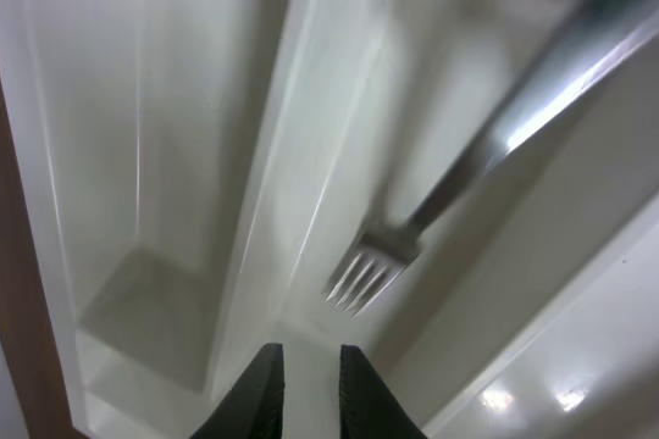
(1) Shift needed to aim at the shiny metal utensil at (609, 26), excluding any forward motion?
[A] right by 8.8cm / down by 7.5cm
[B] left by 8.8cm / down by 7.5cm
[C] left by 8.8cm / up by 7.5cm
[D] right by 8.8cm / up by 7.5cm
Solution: D
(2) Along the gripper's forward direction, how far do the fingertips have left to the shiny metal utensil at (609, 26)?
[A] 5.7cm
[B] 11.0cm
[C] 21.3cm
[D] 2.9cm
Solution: A
